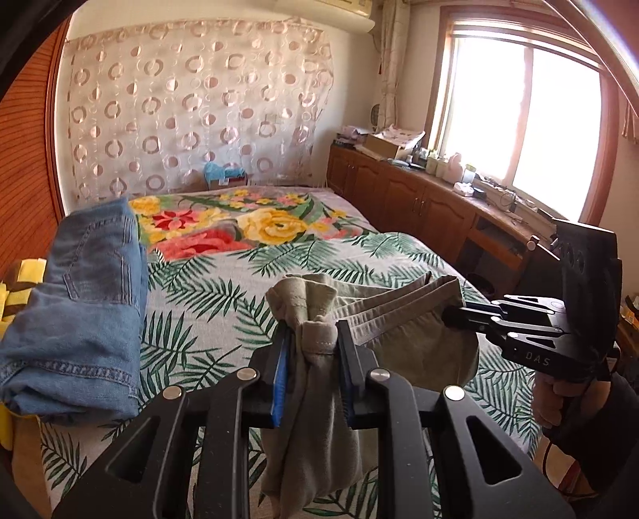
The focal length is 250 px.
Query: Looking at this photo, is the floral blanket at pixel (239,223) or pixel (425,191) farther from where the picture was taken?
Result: pixel (425,191)
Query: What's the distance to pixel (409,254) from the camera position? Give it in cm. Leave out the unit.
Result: 45.7
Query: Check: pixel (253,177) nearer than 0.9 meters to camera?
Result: No
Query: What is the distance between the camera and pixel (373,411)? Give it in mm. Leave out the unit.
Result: 63
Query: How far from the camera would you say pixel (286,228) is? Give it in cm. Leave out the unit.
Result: 104.1
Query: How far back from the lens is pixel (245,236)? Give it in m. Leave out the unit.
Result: 0.926
